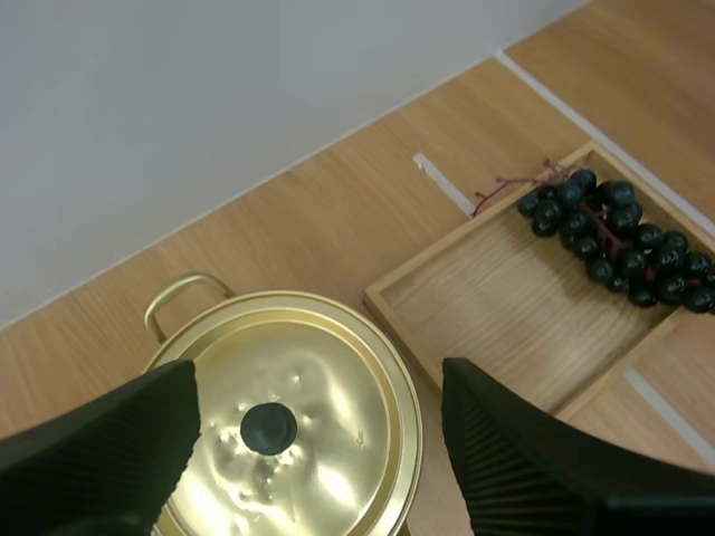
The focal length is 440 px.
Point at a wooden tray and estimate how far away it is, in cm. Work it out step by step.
Position in the image: (495, 295)
Edge pixels: (458, 228), (599, 391)
Apparent size = √((599 - 458)² + (391 - 228)²) = 216 px
Physical size ≈ 16.0 cm
Distance from the camera = focal length × physical size / apparent size = 440 × 16.0 / 216 = 32.6 cm
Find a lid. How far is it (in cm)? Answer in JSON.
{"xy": [308, 447], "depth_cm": 24.1}
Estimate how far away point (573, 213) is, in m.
0.340
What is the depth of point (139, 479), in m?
0.088
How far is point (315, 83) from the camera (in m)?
0.349
